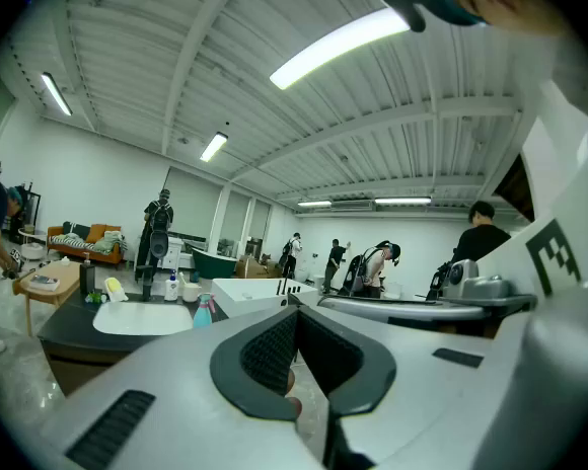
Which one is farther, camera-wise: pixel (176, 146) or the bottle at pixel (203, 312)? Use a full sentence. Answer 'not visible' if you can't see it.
Out of pixel (176, 146) and the bottle at pixel (203, 312), the one further from the camera is pixel (176, 146).
